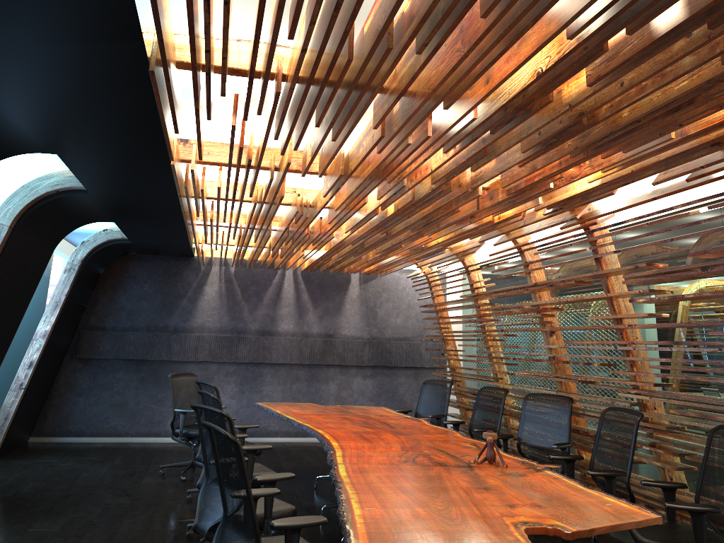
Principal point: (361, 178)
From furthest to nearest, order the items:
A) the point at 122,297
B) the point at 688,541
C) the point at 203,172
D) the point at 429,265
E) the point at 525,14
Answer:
the point at 122,297, the point at 429,265, the point at 203,172, the point at 688,541, the point at 525,14

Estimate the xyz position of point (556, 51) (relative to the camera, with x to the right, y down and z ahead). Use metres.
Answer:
(0.87, -0.57, 2.77)

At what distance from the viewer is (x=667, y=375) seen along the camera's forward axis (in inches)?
193

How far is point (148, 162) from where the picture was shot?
5020mm

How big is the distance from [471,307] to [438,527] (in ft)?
18.4

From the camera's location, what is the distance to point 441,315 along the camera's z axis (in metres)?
10.1

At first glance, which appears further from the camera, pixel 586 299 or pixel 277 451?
pixel 277 451

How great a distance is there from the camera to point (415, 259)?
31.7 ft

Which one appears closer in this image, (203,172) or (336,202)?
(203,172)

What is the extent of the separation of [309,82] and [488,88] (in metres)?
0.90

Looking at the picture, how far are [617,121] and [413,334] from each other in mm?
8704

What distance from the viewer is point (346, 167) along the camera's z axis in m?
4.84

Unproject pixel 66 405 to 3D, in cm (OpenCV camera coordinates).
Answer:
(-478, 367, 1003)

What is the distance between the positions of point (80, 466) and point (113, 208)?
3.72 m

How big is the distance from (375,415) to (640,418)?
3.69 meters

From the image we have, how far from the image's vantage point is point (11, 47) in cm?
311

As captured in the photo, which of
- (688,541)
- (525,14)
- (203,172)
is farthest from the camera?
(203,172)

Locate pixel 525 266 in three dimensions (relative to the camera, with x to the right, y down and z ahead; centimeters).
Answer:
(188, 101, 712)

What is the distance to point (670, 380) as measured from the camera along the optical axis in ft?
20.8

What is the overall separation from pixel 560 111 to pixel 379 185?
2343 mm

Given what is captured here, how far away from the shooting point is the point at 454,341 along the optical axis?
10.1 m

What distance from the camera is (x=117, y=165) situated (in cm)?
515

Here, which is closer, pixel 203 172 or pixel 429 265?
pixel 203 172
